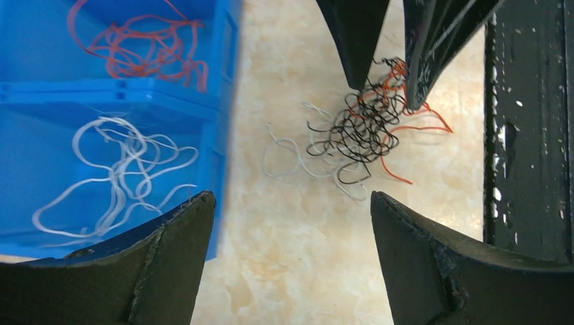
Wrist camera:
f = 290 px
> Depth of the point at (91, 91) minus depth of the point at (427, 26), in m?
Depth difference is 0.119 meters.
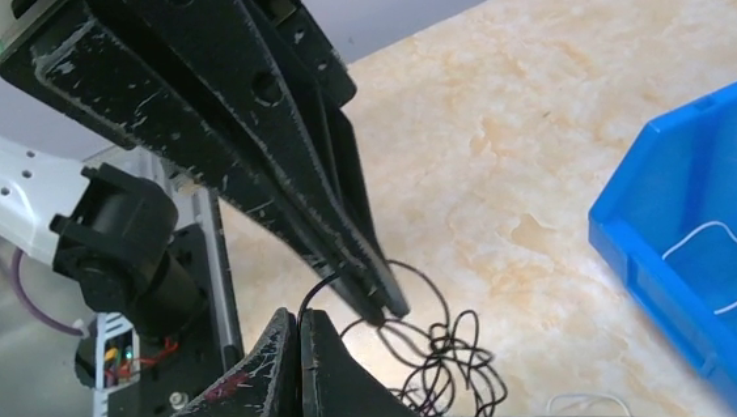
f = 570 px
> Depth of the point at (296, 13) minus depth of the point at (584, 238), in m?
Depth difference is -0.253 meters.
